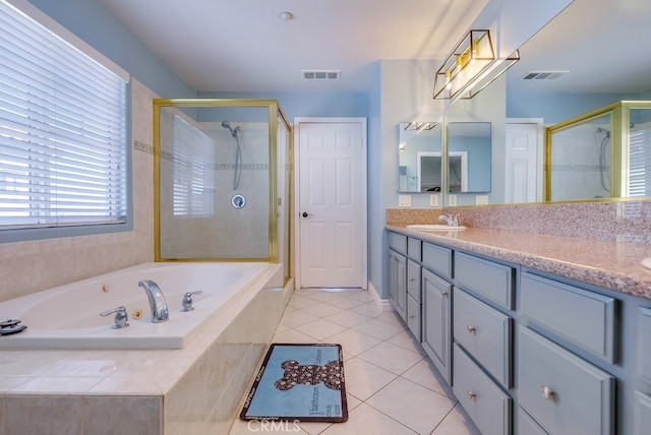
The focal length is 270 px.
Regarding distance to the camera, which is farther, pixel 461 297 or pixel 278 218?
pixel 278 218

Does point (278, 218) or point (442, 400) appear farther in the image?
point (278, 218)

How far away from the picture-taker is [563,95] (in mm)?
1189

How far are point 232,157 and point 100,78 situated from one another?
127 centimetres

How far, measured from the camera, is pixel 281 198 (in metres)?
2.75

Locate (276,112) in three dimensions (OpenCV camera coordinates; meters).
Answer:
(-0.44, -0.95, 2.45)

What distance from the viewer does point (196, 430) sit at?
793 millimetres

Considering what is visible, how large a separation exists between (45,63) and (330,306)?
100 inches

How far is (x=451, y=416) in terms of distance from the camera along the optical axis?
48.8 inches

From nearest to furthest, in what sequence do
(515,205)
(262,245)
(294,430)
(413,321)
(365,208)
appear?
(294,430), (515,205), (413,321), (262,245), (365,208)

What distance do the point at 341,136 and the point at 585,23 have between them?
2.29m

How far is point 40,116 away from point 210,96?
2.09 meters

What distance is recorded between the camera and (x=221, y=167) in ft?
9.48

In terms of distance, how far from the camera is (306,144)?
10.5ft

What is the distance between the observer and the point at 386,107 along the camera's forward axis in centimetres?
259

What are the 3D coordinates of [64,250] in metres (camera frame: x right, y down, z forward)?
(-1.41, 0.18, 1.47)

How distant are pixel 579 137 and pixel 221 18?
2317mm

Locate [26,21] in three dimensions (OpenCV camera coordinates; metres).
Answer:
(-1.43, -0.94, 1.30)

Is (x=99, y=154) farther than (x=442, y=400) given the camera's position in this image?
Yes

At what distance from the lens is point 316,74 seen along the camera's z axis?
2.82 metres

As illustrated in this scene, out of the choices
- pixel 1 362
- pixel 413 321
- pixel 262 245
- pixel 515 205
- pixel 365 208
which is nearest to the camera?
pixel 1 362

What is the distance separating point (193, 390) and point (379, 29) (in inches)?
98.5

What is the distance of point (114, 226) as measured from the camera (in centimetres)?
187
